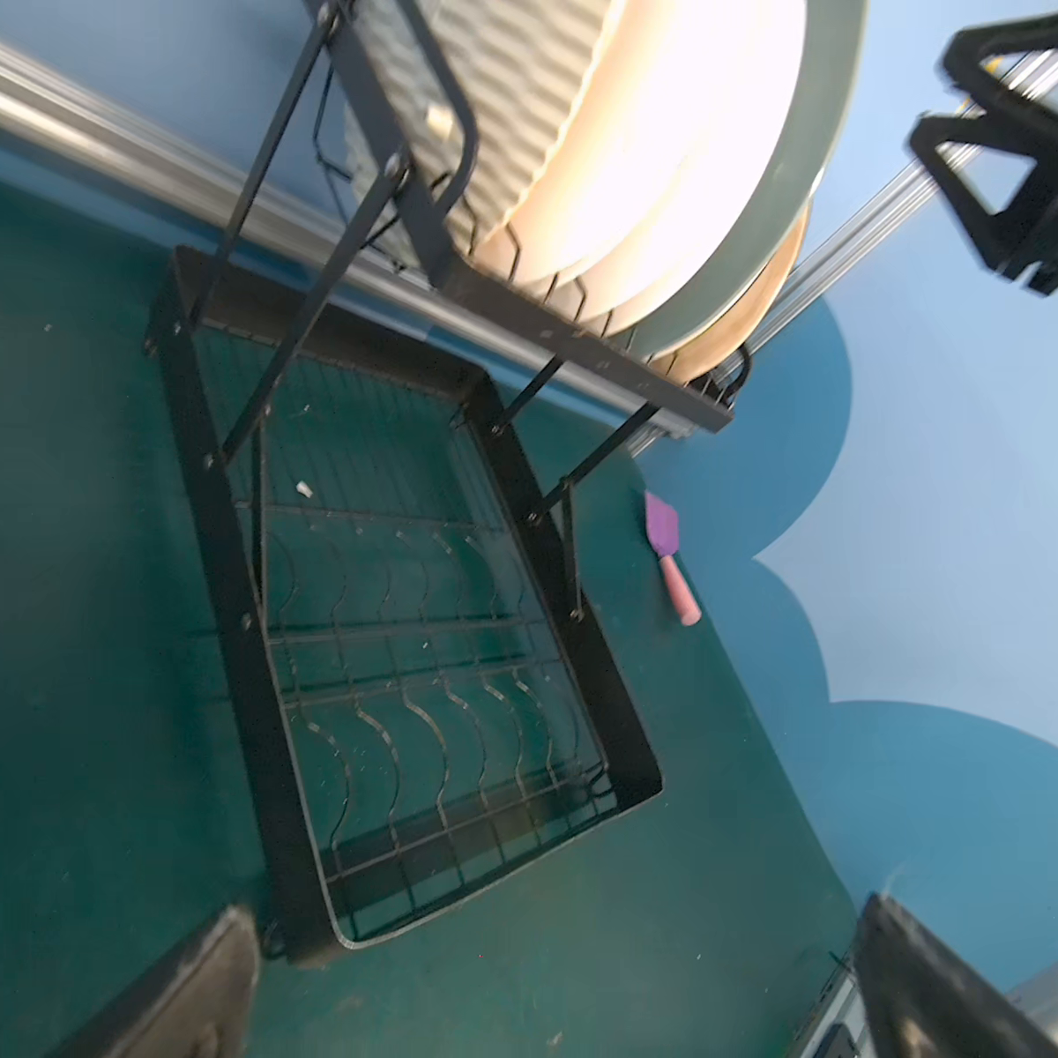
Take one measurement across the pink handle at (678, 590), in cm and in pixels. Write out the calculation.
Physical size ≈ 9.0 cm
Opposite edges: (663, 556), (694, 623)
Size in pixels = √((694 - 663)² + (623 - 556)²) = 74 px
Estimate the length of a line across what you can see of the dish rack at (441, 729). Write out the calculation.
Physical size ≈ 40.7 cm
Opposite edges: (393, 111), (543, 854)
Size in pixels = √((543 - 393)² + (854 - 111)²) = 758 px
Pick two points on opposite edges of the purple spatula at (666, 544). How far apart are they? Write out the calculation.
Physical size ≈ 17.9 cm
Opposite edges: (655, 495), (686, 624)
Size in pixels = √((686 - 655)² + (624 - 495)²) = 133 px
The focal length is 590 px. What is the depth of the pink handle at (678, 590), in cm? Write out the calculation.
Depth = focal length · physical size / size in pixels = 590 · 9.0 / 74 = 71.8 cm
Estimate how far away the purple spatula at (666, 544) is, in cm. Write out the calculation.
Depth = focal length · physical size / size in pixels = 590 · 17.9 / 133 = 79.4 cm
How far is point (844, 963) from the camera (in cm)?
63.9
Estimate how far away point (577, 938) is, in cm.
41.7
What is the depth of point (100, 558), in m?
0.318
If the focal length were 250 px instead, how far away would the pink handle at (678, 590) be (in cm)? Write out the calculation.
Depth = focal length · physical size / size in pixels = 250 · 9.0 / 74 = 30.4 cm
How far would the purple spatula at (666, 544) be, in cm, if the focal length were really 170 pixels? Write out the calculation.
Depth = focal length · physical size / size in pixels = 170 · 17.9 / 133 = 22.9 cm
